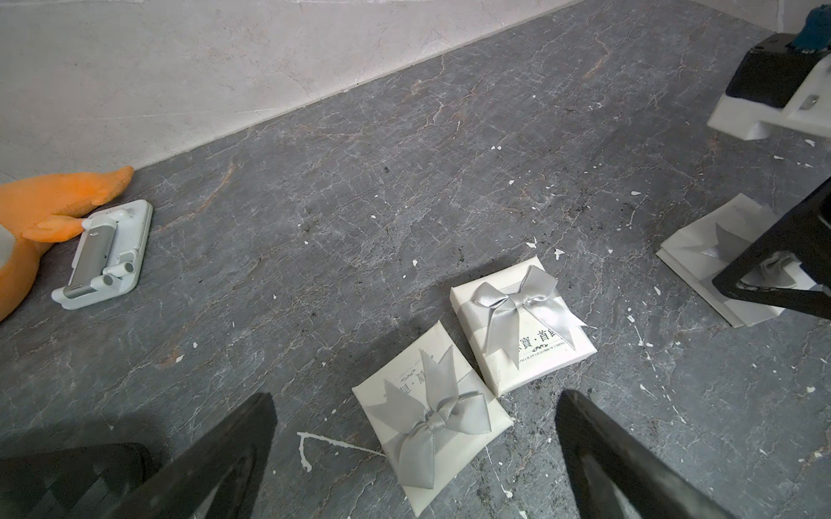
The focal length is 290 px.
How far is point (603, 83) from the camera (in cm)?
38.9
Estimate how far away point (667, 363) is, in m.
0.215
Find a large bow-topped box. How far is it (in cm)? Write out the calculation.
Location: (434, 411)
Edges: (384, 451), (480, 380)
Span in the image = √((480 - 384)² + (451 - 380)²) = 119 px
True span ≈ 7.1 cm
Depth = focal length · true span / span in the image = 290 · 7.1 / 119 = 17.3 cm
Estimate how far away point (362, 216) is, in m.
0.310
